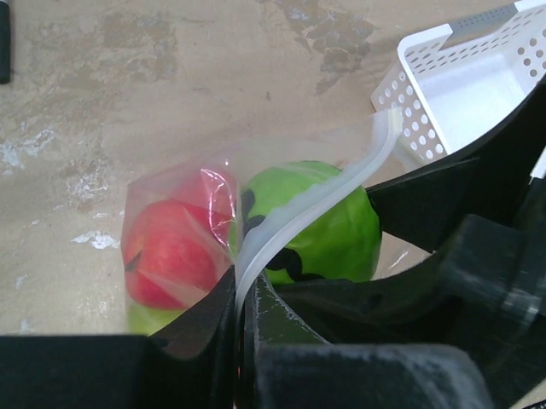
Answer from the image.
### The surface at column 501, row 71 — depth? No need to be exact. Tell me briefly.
Close to 0.44 m.

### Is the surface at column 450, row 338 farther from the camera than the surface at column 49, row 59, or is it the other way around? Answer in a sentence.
It would be the surface at column 49, row 59.

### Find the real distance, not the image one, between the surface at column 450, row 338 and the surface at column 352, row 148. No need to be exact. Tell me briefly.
Around 0.31 m, point to point.

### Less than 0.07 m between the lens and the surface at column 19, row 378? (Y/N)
Y

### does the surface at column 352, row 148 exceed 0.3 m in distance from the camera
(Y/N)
Y

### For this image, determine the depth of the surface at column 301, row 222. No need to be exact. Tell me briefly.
0.14 m or so.

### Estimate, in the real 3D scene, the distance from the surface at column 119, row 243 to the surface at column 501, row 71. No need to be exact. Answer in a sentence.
They're about 0.47 m apart.

